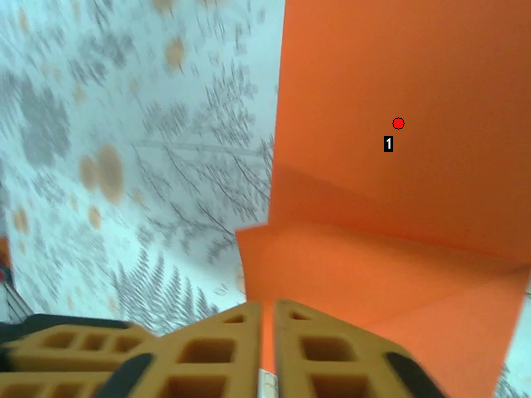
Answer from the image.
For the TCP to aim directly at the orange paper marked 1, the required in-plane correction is 4.5 centimeters to the right and 4.5 centimeters up.
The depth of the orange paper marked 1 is 11.3 centimeters.
